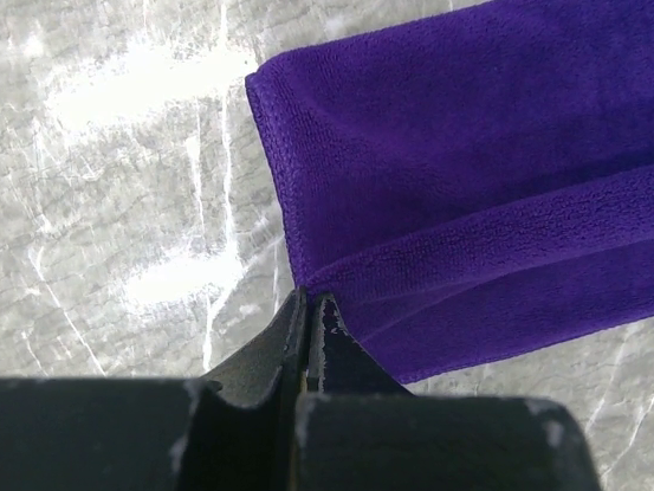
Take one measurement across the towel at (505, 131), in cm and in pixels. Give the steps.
Actual size ≈ 15.1 cm
Edge pixels: (474, 8), (559, 341)
Size in pixels = sqrt((559 - 474)^2 + (341 - 8)^2) = 344 px
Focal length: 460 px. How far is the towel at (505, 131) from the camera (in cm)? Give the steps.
Distance from the camera = focal length * actual size / size in pixels = 460 * 15.1 / 344 = 20.2 cm
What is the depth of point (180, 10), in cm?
16.9
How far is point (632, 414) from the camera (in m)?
0.246
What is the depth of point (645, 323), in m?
0.229
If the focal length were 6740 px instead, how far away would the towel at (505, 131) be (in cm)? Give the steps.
Distance from the camera = focal length * actual size / size in pixels = 6740 * 15.1 / 344 = 295.9 cm
